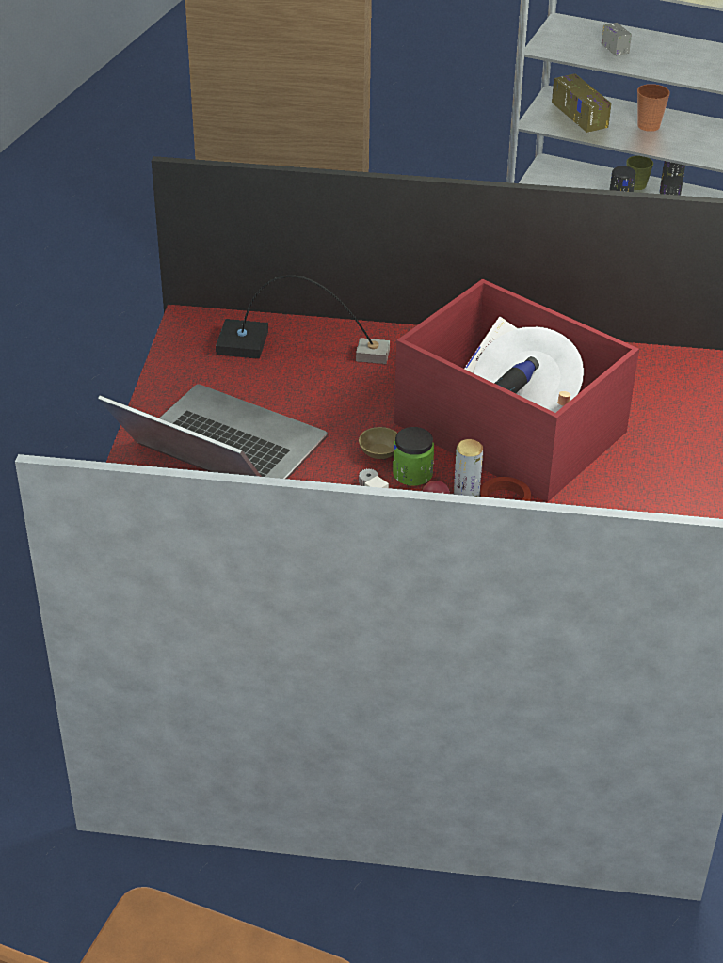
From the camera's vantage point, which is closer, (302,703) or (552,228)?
(302,703)

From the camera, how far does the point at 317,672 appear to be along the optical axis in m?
3.026

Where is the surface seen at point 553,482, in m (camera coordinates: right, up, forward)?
(0.388, -0.003, 3.258)

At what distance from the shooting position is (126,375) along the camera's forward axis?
184.08 inches

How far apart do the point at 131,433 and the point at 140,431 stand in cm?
6.0

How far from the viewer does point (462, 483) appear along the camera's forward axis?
127.31 inches

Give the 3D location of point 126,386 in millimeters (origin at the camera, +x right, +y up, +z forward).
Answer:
(-677, 273, 4635)

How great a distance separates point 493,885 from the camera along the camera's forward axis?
131.86 inches

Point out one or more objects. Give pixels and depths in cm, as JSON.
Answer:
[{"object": "jar", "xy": [413, 456], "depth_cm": 325.8}, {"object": "laptop", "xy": [228, 424], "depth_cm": 344.1}]

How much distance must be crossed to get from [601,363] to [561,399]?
0.177 meters

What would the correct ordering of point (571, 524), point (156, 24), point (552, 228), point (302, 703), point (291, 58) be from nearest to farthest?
point (571, 524)
point (302, 703)
point (552, 228)
point (291, 58)
point (156, 24)

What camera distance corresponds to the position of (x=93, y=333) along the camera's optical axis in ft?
15.861

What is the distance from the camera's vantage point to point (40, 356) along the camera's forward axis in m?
4.741

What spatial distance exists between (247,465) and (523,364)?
2.020 ft

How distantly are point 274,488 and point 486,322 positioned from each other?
98.2 cm

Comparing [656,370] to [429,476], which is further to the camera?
[656,370]

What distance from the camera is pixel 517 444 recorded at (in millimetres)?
3248

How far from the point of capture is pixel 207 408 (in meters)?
3.482
